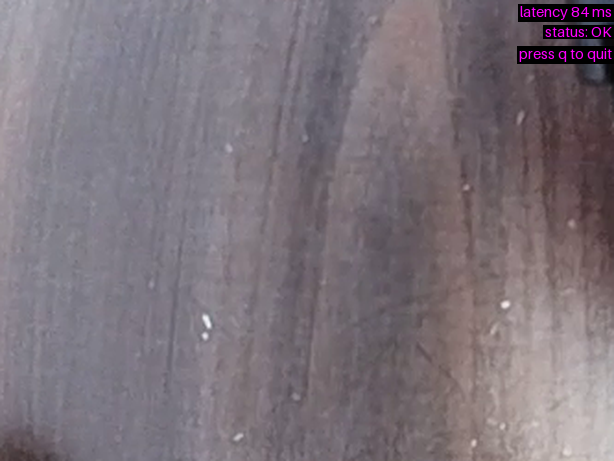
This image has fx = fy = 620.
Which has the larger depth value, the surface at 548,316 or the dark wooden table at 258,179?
the dark wooden table at 258,179

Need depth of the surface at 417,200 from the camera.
About 13.8 cm from the camera.

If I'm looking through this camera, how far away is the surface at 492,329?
Depth: 13.0 cm.

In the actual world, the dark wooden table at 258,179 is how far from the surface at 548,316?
The distance is about 7.5 cm.

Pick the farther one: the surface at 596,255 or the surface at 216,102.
The surface at 216,102 is the farther one.

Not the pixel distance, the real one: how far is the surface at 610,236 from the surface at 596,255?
Around 0.5 cm.

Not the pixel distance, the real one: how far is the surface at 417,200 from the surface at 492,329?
Just about 3.3 cm.

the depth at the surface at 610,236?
The camera is 12.4 cm from the surface at 610,236.

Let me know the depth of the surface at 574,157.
Looks like 12.8 cm.

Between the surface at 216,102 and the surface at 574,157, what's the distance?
About 8.8 cm apart.

